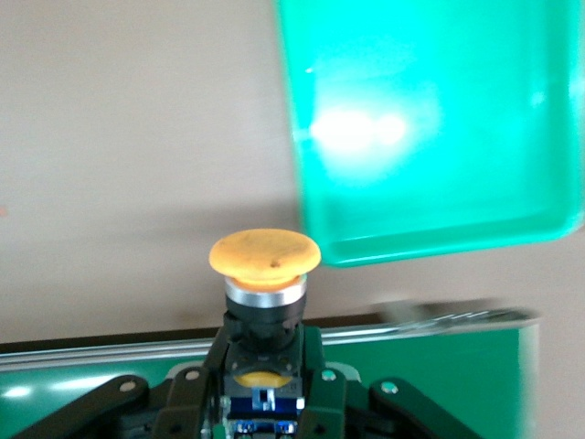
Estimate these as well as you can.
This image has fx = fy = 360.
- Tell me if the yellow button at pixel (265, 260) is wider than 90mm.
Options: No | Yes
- No
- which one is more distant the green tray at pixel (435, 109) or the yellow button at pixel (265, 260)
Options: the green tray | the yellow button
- the green tray
